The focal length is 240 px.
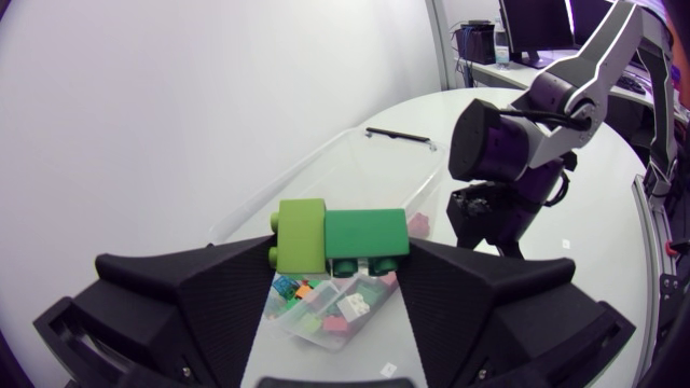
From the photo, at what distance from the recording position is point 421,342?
0.222ft

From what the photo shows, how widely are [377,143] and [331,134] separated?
0.395 meters

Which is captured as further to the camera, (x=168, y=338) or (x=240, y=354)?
(x=240, y=354)

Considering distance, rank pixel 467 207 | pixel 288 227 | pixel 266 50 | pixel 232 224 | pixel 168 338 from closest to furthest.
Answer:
pixel 168 338, pixel 288 227, pixel 467 207, pixel 232 224, pixel 266 50

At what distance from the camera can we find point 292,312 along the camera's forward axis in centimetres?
16.2

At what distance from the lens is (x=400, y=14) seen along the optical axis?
0.937 metres

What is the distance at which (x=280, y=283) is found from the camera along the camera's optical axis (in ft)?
1.113

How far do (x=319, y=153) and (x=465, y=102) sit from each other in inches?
26.34

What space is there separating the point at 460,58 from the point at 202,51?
1.392 m

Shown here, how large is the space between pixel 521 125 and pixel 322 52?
0.629 meters

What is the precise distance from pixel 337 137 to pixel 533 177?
0.281 meters

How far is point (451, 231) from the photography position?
1.243 ft

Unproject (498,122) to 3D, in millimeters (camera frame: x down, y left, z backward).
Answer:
(-44, -136, -167)

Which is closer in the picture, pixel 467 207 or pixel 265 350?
pixel 467 207

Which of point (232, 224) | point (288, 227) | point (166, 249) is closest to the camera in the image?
point (288, 227)

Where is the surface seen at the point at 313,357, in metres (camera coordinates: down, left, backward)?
(0.251, 0.030, -0.270)

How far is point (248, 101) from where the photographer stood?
21.30 inches

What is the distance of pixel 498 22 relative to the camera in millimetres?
823

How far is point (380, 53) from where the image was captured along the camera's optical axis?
869mm

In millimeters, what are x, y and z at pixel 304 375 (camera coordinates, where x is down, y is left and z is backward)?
(270, 41, -247)

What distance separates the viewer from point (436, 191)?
0.288 meters

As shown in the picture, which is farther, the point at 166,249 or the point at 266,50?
the point at 266,50

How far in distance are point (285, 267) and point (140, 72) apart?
0.501 metres
